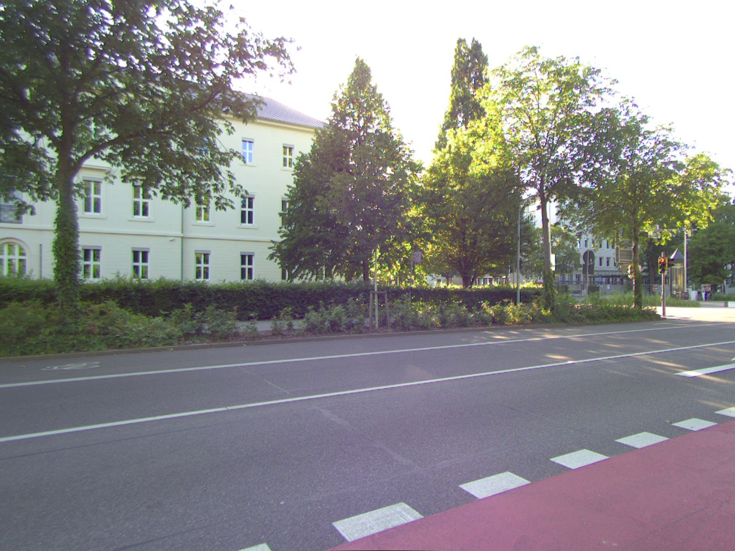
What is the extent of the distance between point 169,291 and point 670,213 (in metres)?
21.0

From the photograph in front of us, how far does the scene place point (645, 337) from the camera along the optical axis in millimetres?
11963

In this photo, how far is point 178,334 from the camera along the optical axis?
40.0 ft

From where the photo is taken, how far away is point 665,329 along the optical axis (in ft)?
46.3

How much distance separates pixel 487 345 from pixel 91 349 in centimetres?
905

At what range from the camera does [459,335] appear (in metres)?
13.3

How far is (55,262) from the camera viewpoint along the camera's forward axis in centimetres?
1094

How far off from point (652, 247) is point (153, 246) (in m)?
72.3

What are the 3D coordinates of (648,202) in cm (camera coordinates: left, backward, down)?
(-1215, -1904, -304)

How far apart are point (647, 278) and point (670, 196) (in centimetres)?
5809

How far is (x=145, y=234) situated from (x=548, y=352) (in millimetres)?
27744

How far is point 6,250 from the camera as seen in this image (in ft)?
88.7

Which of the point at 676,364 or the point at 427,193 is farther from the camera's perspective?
the point at 427,193

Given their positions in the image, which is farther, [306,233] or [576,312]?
[306,233]

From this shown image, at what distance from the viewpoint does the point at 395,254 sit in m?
23.3

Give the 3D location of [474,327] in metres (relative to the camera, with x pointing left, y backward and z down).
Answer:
(-3.82, -15.91, 1.77)

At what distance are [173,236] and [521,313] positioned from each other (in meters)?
23.4

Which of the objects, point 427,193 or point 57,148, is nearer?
point 57,148

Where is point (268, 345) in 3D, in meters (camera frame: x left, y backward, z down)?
(2.45, -11.37, 1.67)

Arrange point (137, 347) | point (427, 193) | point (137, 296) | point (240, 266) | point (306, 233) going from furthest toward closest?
point (240, 266) > point (427, 193) > point (306, 233) > point (137, 296) > point (137, 347)

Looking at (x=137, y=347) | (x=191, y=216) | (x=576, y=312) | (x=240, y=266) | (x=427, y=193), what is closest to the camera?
(x=137, y=347)

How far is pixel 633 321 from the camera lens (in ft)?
60.7

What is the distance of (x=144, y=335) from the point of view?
11.3 metres
